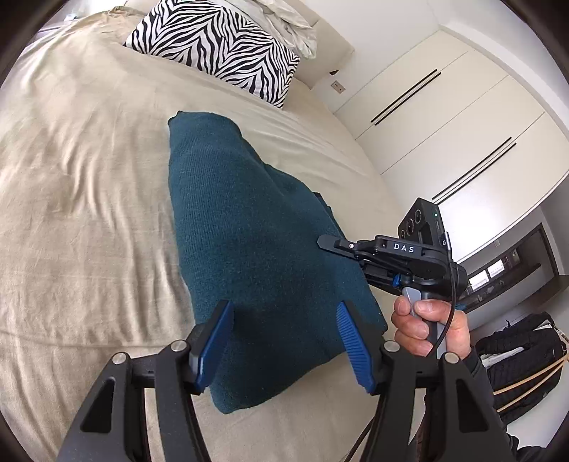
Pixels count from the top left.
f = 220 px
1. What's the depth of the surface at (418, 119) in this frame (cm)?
149.7 cm
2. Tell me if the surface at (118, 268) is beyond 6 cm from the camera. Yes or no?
yes
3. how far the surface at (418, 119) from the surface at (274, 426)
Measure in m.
2.269 m
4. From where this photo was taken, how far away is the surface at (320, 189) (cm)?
42.4 cm
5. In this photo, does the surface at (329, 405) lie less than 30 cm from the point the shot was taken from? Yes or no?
yes
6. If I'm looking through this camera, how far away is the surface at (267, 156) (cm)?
35.3 cm
